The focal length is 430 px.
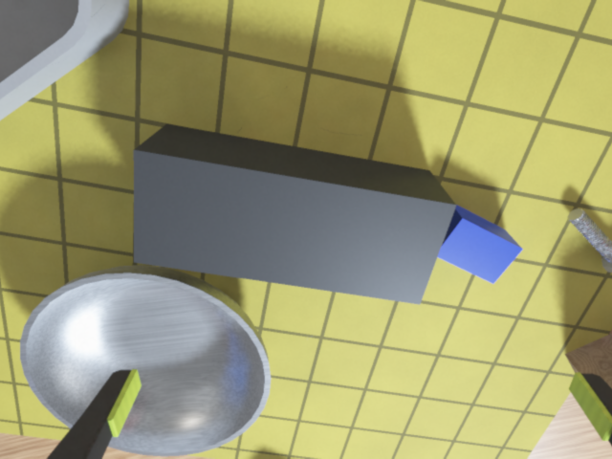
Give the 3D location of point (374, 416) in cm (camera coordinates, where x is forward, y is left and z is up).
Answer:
(28.5, -4.6, -12.5)

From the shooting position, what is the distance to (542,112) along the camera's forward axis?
0.195m

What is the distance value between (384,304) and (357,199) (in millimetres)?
96

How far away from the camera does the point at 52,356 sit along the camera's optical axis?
233 mm

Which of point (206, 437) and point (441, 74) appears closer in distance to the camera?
point (441, 74)

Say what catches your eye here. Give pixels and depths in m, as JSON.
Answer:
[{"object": "bowl", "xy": [168, 352], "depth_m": 0.255}, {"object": "bolt", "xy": [601, 243], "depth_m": 0.215}, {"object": "block", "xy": [287, 214], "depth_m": 0.172}]

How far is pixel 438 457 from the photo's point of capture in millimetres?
304

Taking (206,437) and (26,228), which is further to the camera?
(206,437)

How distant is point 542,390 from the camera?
0.900ft

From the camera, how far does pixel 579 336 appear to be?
25.4 cm

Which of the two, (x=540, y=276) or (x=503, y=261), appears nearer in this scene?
(x=503, y=261)

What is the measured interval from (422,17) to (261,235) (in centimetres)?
11.2

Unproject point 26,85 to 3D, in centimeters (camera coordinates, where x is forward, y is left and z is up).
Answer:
(16.5, 10.6, 5.5)

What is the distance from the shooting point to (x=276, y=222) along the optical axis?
0.571 ft

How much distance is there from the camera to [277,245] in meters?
0.179

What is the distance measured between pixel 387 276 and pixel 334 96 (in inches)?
3.29

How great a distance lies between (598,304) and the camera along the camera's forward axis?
0.799 ft

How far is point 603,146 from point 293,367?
0.205 meters
